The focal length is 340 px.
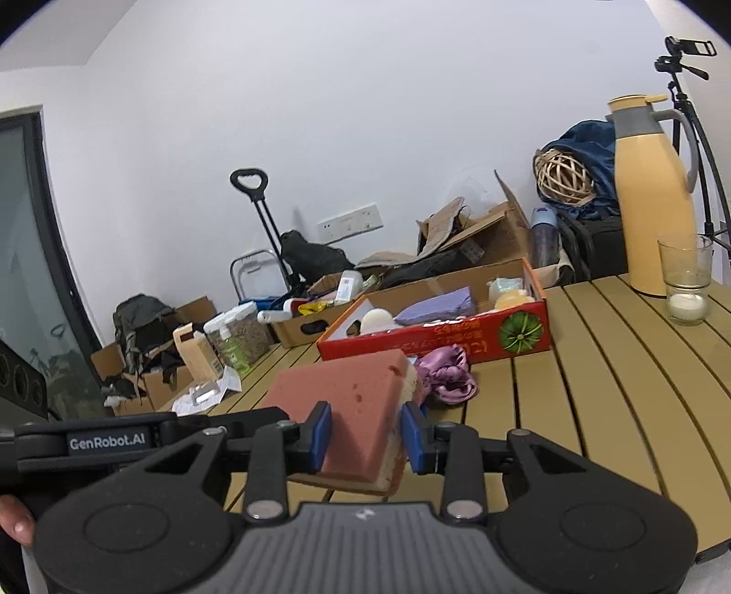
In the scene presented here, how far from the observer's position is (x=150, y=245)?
157.2 cm

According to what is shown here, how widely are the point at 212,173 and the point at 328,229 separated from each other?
0.635 meters

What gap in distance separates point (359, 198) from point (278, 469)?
48.11 inches

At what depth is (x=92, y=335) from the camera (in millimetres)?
1463

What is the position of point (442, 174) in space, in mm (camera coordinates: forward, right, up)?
(1052, 257, 530)

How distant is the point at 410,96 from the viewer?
96.3 cm

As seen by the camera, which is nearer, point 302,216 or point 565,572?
point 565,572

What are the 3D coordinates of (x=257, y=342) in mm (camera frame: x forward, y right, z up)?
(786, -263, -28)

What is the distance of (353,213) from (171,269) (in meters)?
1.082

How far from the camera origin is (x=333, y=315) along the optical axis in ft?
2.299

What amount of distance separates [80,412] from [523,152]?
7.974ft

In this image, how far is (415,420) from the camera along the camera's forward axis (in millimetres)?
120

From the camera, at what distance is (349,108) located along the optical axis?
1.042m

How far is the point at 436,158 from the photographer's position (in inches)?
40.82

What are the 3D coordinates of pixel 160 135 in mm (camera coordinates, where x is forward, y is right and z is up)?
(1285, -1057, 994)

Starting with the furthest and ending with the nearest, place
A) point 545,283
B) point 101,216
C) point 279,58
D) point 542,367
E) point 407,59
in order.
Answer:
1. point 101,216
2. point 279,58
3. point 407,59
4. point 545,283
5. point 542,367

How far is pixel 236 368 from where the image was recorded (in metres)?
0.727

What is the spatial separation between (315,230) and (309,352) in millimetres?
736

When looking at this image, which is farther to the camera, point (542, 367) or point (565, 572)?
point (542, 367)

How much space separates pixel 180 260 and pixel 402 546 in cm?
183.2

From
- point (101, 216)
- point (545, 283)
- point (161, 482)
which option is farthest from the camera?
point (101, 216)

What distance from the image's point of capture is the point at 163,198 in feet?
4.687

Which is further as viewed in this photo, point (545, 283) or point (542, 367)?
point (545, 283)
